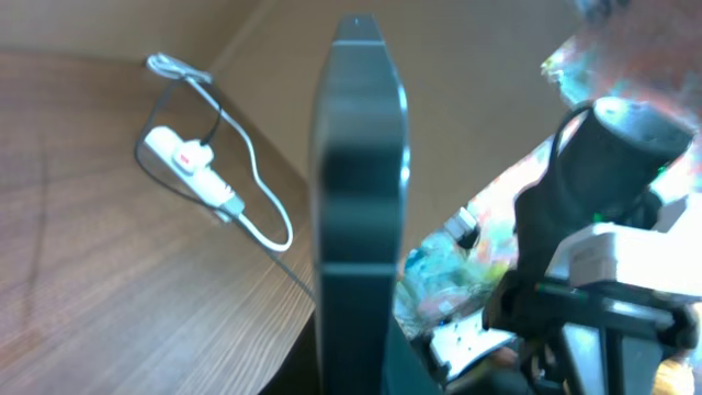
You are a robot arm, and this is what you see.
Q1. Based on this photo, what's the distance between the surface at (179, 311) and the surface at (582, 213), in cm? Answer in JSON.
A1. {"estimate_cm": 44.1}

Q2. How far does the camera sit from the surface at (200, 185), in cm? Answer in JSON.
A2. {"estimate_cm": 61.4}

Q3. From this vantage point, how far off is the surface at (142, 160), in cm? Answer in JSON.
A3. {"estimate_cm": 55.9}

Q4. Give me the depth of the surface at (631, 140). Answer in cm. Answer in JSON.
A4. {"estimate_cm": 20.9}

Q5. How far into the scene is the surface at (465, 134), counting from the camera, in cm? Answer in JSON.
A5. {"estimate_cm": 94.3}

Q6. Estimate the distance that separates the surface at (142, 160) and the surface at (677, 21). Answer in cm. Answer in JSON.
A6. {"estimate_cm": 280.9}

